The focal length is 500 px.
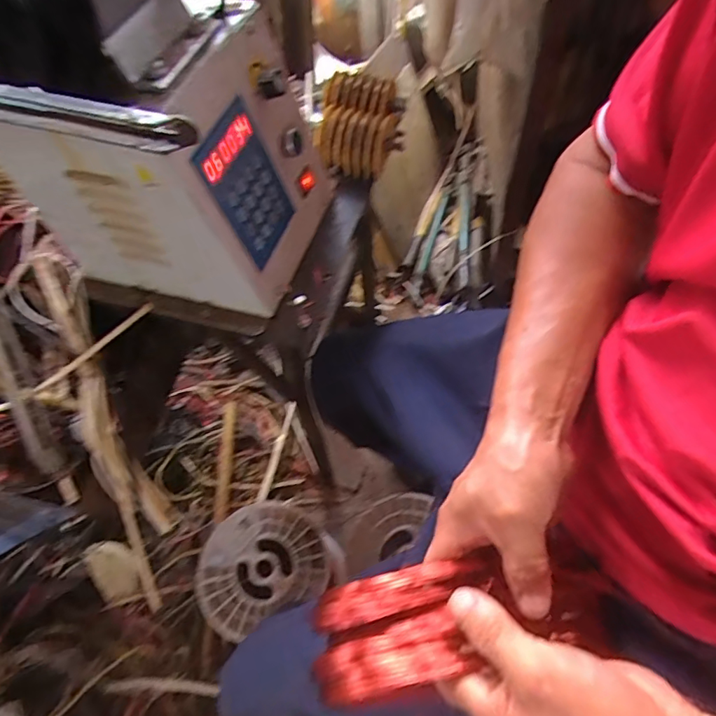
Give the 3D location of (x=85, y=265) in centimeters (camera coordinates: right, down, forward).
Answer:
(-32.4, -10.9, 59.5)

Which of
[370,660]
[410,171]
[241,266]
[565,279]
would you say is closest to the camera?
[370,660]

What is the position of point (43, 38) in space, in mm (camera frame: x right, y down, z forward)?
(-243, -246, 387)

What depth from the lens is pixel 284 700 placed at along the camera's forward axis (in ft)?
1.40

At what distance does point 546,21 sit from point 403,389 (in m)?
0.55

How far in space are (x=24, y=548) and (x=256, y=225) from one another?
0.81 m

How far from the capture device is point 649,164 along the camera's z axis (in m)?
0.32

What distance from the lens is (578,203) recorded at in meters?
0.37

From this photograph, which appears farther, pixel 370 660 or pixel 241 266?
pixel 241 266

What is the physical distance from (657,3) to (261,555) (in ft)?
2.98

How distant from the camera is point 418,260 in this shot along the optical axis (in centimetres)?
123.5

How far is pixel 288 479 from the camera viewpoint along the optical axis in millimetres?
1012

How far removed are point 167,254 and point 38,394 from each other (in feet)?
0.74

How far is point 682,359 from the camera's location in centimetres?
30.0

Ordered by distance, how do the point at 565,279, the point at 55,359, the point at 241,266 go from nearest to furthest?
the point at 565,279
the point at 241,266
the point at 55,359

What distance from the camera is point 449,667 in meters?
0.29

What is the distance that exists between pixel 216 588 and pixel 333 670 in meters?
0.52

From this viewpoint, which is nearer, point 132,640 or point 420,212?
point 132,640

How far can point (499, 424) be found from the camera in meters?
0.33

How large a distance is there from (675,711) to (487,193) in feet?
3.51

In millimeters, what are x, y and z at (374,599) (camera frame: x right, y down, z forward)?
(10, 149, 311)

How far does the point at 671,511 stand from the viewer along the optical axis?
29.4 centimetres

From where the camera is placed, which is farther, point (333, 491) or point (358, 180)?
point (333, 491)
